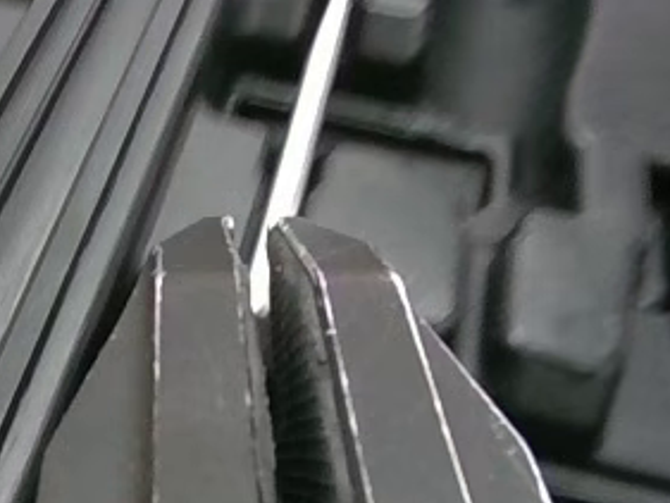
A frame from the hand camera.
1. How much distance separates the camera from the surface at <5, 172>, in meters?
Approximately 0.107 m.
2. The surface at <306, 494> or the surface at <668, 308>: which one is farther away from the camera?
The surface at <668, 308>.
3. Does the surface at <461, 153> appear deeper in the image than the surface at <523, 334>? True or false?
True.
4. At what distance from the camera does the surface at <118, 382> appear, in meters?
Approximately 0.068 m.
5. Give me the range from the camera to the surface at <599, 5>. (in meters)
Approximately 0.152 m.
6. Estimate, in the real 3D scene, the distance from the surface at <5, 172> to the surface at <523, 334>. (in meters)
Approximately 0.063 m.
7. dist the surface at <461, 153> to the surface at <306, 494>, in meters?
Approximately 0.087 m.
